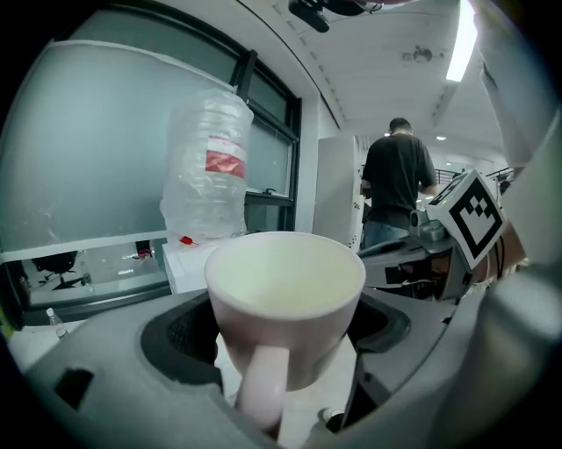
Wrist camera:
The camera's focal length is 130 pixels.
Q1. What distance is point (201, 238) from the camera at, in m? A rough figure will do.
A1. 0.3

Q2. What's the range from the camera to point (288, 195), in m? A rough figure will do.
A2. 1.5

Q3. i need the depth for point (307, 110)
(Unit: m) A rough figure will do.
A3. 1.4

Q4. Is point (394, 180) or point (296, 220) the nearer one?
A4. point (394, 180)

Q5. Depth estimate for point (271, 174), please. (Unit: m) A rough figure will do.
A5. 1.3

Q6. How far away does point (293, 143) sit from the point where this was shot, in m? A rough figure will do.
A6. 1.5

Q7. distance point (293, 143) and point (201, 238)
(Unit: m) A rough figure will do.
A7. 1.6

